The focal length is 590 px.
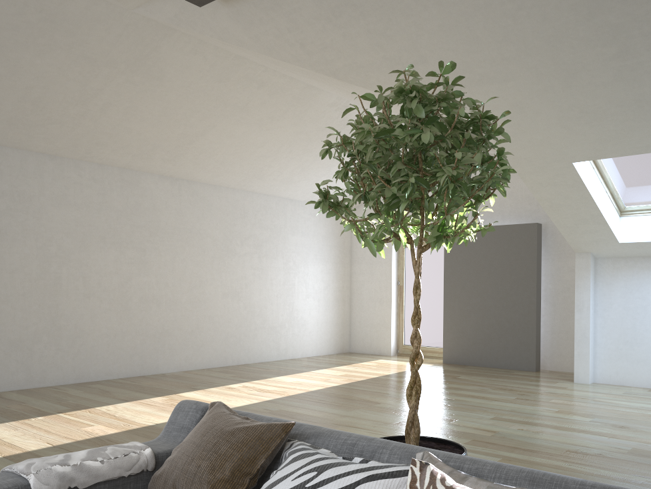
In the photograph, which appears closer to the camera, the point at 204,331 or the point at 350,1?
the point at 350,1

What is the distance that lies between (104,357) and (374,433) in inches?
174

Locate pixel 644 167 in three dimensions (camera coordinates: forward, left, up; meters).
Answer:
(6.25, -3.42, 0.83)

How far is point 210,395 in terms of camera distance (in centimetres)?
654

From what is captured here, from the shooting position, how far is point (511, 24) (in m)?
4.51

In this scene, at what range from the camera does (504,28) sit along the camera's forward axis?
4567mm

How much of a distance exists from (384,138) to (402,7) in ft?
10.1

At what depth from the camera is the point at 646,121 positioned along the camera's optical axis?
503 centimetres

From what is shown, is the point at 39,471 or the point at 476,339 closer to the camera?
the point at 39,471

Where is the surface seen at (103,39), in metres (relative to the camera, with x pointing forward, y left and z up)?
(5.92, 2.08, 1.92)

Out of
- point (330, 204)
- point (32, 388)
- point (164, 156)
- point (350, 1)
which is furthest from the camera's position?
point (164, 156)

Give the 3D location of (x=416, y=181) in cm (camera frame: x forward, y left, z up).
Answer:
(199, -31, 21)

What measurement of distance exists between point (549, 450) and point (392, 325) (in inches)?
261

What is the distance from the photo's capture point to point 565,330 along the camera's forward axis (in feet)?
28.4

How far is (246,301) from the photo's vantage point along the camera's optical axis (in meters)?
9.54

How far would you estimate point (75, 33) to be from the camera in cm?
576

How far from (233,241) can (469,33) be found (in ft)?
18.3

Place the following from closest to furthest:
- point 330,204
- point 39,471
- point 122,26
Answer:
1. point 39,471
2. point 330,204
3. point 122,26

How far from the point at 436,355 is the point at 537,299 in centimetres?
233

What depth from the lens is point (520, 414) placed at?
216 inches

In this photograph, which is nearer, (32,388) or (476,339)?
(32,388)

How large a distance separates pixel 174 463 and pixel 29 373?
5806 millimetres

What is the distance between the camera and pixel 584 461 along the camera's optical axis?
3.91 metres
